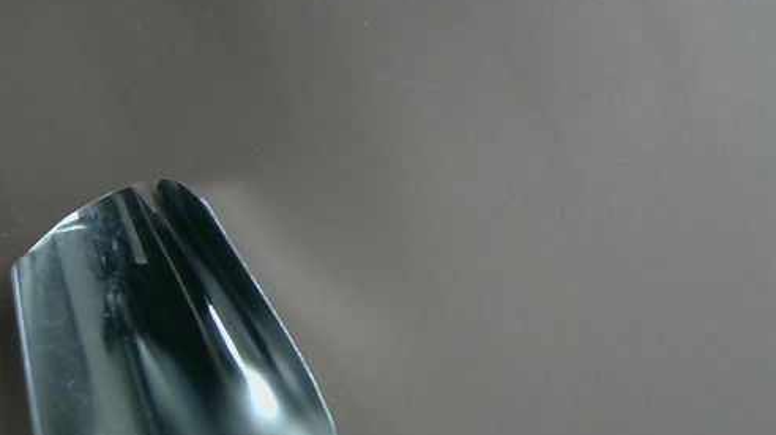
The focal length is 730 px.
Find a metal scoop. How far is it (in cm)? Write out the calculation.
Pixel: (182, 420)
Opposite edges: (28, 387), (296, 350)
Size in the image = √((296 - 28)² + (387 - 350)²) = 271 px
Real size ≈ 8.9 cm
Depth = focal length · real size / size in the image = 730 · 8.9 / 271 = 24.0 cm
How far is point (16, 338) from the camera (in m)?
0.27
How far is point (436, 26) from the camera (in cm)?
26.6
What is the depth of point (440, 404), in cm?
28.1
